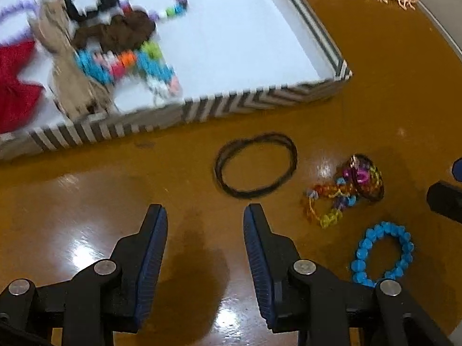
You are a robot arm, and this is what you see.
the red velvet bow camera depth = 175 millimetres
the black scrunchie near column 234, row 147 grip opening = 45 millimetres
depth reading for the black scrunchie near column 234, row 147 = 212 millimetres
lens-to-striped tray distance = 262 millimetres
